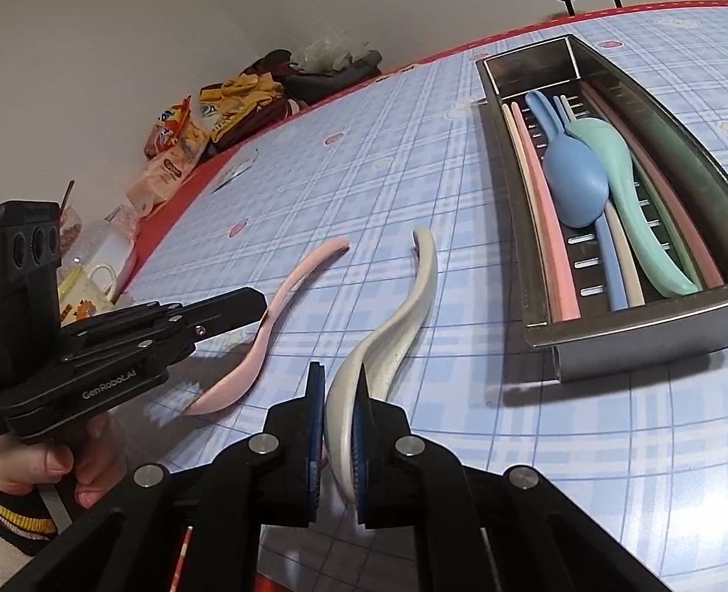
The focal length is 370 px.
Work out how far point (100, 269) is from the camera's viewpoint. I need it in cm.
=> It's roughly 41.5 centimeters from the lens.
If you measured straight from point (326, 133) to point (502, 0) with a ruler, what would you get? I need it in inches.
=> My estimate is 38.1 inches.
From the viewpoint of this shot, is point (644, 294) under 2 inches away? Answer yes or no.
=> No.
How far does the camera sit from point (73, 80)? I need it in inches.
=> 24.3 inches from the camera.
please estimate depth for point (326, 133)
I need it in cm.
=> Point (326, 133) sits about 45.6 centimeters away.
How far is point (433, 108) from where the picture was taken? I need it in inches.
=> Around 13.5 inches.
